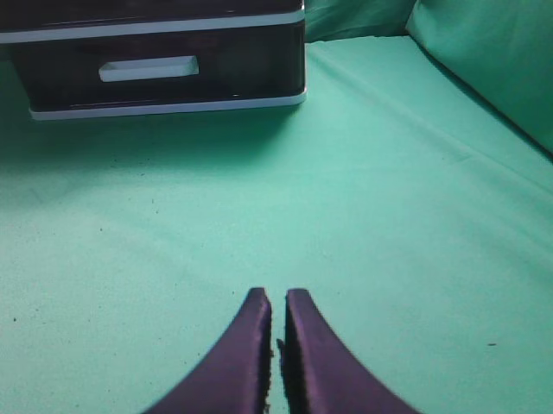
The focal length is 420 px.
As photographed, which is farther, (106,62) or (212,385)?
(106,62)

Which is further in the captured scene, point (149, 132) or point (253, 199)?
point (149, 132)

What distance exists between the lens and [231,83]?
0.479 m

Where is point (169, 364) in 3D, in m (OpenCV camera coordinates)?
(-0.064, 0.102, 0.250)

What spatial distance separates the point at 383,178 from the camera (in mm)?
374

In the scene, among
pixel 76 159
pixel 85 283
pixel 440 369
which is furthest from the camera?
pixel 76 159

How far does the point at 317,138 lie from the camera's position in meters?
0.431

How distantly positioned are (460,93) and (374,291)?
0.305 metres

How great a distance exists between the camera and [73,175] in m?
0.409

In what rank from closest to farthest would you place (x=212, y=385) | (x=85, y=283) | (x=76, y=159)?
1. (x=212, y=385)
2. (x=85, y=283)
3. (x=76, y=159)

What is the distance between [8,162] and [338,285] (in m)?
0.361

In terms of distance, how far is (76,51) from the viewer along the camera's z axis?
17.91 inches

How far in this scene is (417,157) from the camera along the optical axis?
0.395 m

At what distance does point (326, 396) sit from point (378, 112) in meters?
0.425

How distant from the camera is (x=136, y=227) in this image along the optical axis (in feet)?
1.130

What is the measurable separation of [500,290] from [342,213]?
122 millimetres

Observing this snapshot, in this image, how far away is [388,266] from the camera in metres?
0.298

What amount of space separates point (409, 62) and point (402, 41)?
2.91 inches

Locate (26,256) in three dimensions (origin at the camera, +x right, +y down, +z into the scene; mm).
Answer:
(-192, 50, 325)

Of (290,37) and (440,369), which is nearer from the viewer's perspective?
(440,369)

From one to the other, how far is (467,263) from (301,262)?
0.376 feet

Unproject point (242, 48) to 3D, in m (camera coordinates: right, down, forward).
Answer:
(-0.039, -0.153, 0.456)

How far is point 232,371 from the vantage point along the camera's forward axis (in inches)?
2.95
